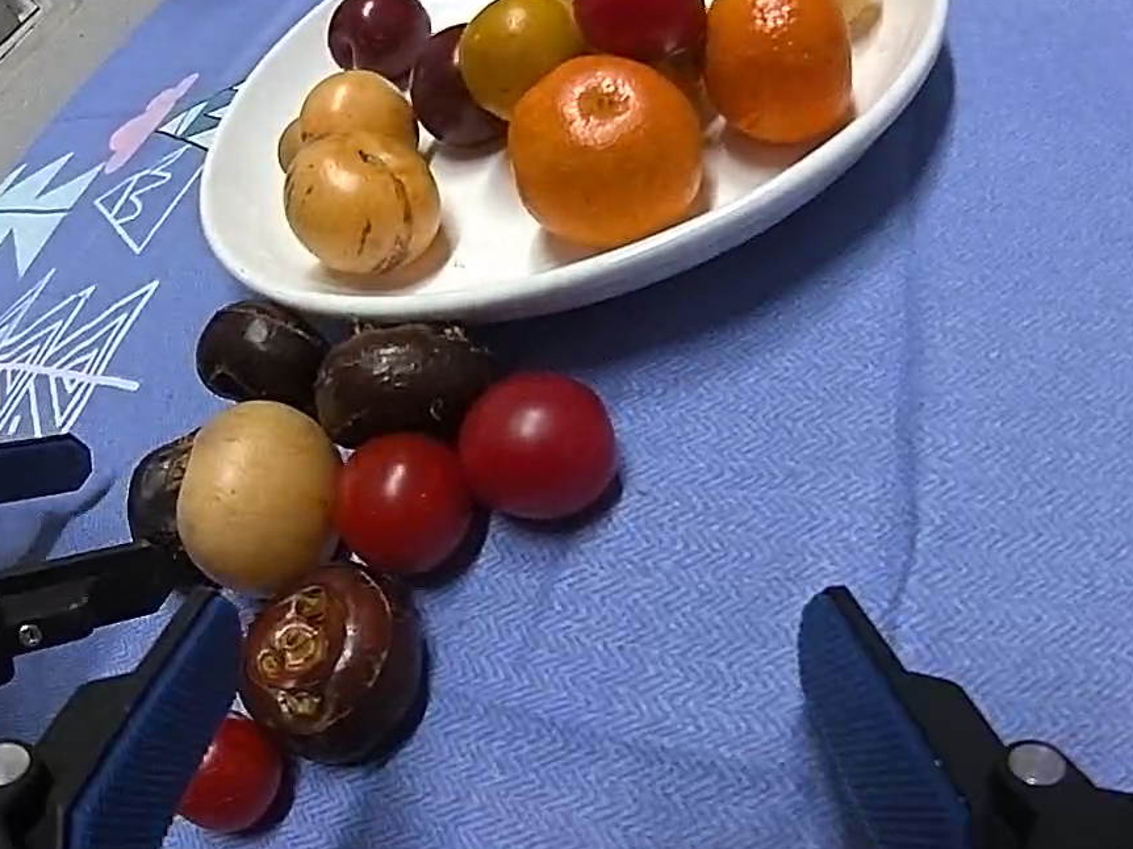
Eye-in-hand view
Would you mind estimating how wide the red tomato @ 532,443 is? 3.2 centimetres
If I'm looking through this camera, how far away is the white oval plate? 22.6 centimetres
